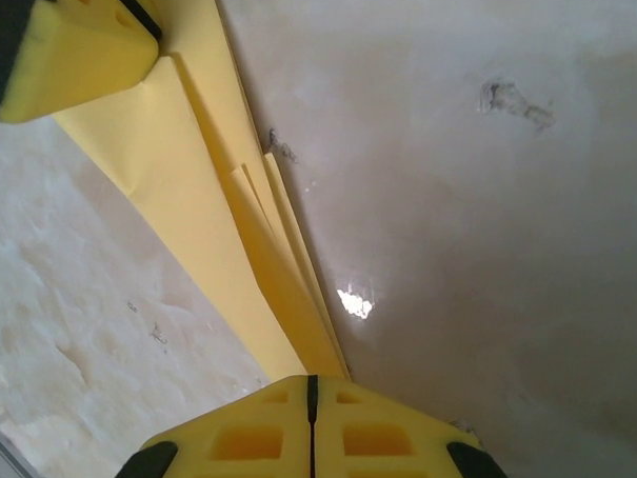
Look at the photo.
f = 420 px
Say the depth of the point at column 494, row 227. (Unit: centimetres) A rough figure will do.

8 cm

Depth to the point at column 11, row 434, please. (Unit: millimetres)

222 mm

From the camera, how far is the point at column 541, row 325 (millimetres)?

81 mm

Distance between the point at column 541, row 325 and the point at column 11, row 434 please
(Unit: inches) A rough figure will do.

11 in

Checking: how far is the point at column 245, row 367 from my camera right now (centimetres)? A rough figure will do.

12 cm

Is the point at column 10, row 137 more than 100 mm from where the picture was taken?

yes

